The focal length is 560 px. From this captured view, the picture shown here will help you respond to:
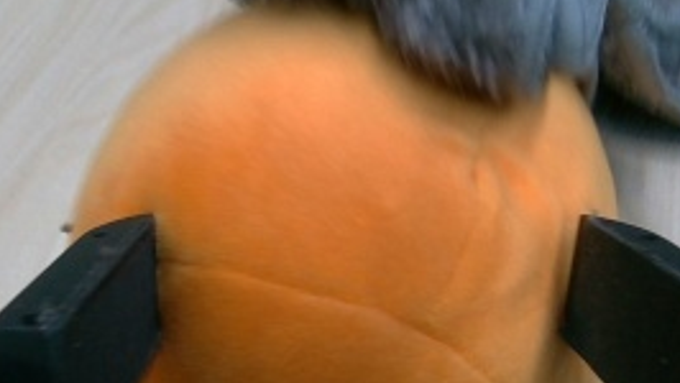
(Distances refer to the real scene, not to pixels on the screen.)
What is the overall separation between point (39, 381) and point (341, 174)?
4.8 cm

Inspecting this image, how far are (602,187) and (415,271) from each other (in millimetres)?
45

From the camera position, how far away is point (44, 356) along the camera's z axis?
2.29 inches

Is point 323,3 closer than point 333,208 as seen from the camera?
No

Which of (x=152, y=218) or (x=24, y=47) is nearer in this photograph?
(x=152, y=218)

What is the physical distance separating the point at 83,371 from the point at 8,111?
20.4 cm

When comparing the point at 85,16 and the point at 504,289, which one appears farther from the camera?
the point at 85,16

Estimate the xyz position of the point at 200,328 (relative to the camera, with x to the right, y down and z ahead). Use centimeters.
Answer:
(-2.2, 2.2, 8.8)

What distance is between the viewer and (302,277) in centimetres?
8.4

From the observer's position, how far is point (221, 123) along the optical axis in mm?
87

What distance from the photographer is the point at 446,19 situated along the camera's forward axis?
90mm

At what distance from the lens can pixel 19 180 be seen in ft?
0.685

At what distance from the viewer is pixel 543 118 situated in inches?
4.32

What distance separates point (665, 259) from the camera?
0.076 metres

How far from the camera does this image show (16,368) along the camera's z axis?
0.058 meters

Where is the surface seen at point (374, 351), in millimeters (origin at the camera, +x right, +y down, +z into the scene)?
(5, 24, 84)

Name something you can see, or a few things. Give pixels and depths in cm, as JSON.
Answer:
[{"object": "orange ball", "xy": [348, 287], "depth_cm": 8.4}]
